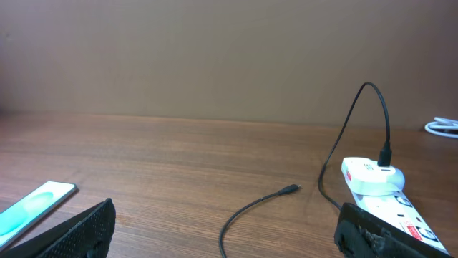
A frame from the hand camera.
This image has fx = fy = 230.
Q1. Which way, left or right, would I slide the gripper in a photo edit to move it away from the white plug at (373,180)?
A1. Left

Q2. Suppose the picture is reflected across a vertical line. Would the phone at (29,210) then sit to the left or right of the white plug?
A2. Right

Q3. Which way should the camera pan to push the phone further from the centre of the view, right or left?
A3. Right

